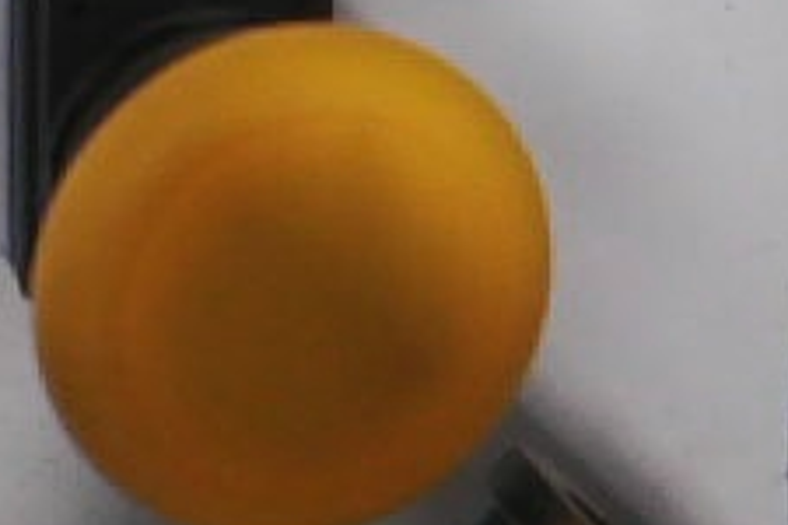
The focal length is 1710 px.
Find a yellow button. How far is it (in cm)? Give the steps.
Position in the image: (292, 264)
Edge pixels: (33, 281), (548, 281)
Span in the image = 548 - 33 = 515 px
Actual span ~ 3.8 cm
Depth = focal length * actual span / span in the image = 1710 * 3.8 / 515 = 12.6 cm
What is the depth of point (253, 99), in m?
0.119
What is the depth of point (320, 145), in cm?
12.0
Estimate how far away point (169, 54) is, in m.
0.147
